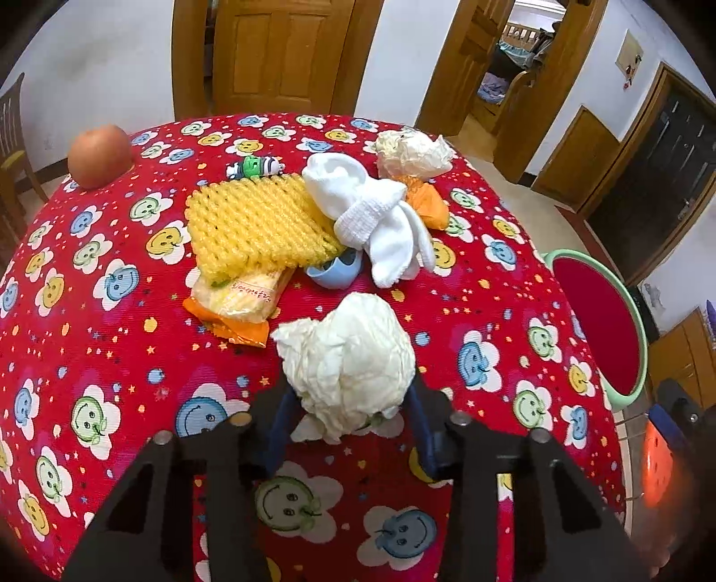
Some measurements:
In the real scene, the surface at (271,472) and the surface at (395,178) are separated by 215 millimetres, point to point.
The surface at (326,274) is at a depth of 137 millimetres.
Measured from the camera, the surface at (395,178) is 210 millimetres away.
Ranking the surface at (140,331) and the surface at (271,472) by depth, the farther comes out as the surface at (140,331).
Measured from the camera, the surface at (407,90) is 1128 millimetres away.
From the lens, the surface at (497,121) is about 2296 millimetres away.
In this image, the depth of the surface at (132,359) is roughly 107 millimetres.
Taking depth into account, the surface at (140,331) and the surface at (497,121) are 3402 millimetres apart.
